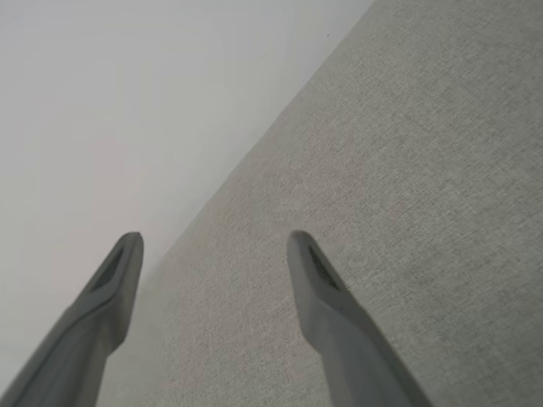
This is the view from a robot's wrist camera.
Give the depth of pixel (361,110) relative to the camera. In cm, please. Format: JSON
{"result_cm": 28.6}
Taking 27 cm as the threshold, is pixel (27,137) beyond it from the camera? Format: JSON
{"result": true}
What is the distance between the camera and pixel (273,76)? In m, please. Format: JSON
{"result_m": 0.555}
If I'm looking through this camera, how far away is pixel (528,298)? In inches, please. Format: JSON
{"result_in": 6.3}
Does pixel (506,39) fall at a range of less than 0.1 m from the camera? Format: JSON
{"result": false}
